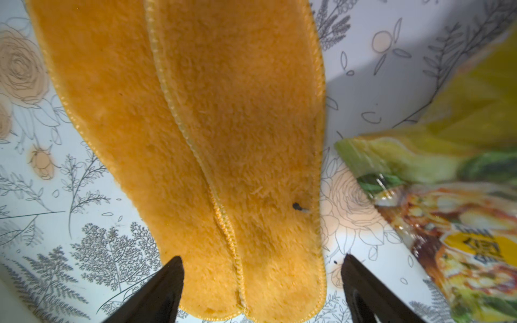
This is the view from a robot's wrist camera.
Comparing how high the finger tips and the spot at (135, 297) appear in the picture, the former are higher.
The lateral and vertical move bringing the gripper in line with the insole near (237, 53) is 12 mm left and 93 mm up.
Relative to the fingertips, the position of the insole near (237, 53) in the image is higher.
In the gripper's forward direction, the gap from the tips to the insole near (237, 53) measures 39 mm.
